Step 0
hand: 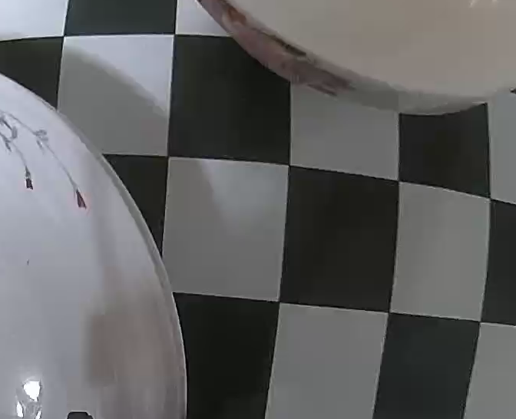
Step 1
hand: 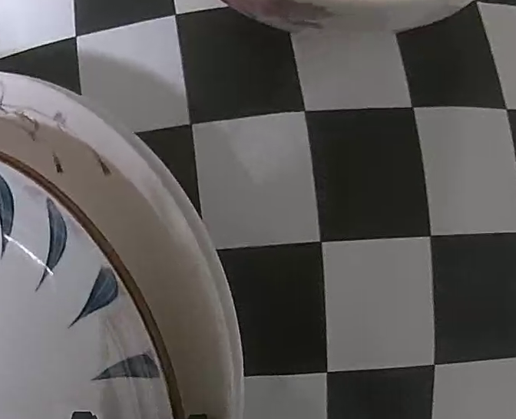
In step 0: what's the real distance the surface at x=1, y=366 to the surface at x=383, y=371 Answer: approx 13.2 cm
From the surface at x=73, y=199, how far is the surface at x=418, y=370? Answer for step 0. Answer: It's about 12.9 cm.
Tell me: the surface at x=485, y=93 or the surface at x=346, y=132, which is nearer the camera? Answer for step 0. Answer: That's the surface at x=485, y=93.
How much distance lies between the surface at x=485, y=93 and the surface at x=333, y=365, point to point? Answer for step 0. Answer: roughly 9.9 cm
